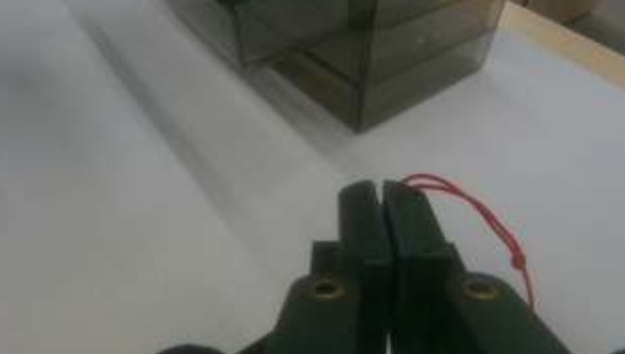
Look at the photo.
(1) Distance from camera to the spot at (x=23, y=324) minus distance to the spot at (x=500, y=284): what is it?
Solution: 0.124 metres
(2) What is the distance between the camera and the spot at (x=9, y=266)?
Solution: 0.213 metres
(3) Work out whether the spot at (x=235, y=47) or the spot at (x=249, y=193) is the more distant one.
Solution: the spot at (x=249, y=193)
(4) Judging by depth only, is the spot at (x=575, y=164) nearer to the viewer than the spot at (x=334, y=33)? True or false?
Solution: false
